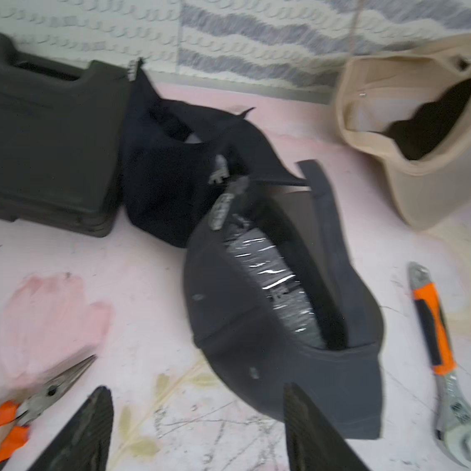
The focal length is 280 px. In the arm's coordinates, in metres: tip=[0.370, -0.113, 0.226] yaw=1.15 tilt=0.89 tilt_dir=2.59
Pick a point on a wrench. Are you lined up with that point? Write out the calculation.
Wrench: at (457, 427)
Where the gripper would land if lowered straight down: (166, 384)
Gap right in the picture ≈ 0.308 m
Gap up in the picture ≈ -0.042 m
Picture right, in the arm's axes = (cos(yaw), sin(yaw)) = (cos(1.15), sin(1.15)) = (0.408, 0.913)
Picture up, in the arm's axes = (-sin(yaw), cos(yaw)) = (-0.913, 0.408)
Move = gap right · picture right + gap up · picture up = 0.308 · (0.408, 0.913) + (-0.042) · (-0.913, 0.408) = (0.164, 0.264) m
New position = tip + move = (0.370, -0.113) + (0.164, 0.264) = (0.534, 0.151) m
Distance to move = √(0.164² + 0.264²) = 0.311 m
Lined up (within 0.02 m)? 0.311 ≥ 0.02, so no
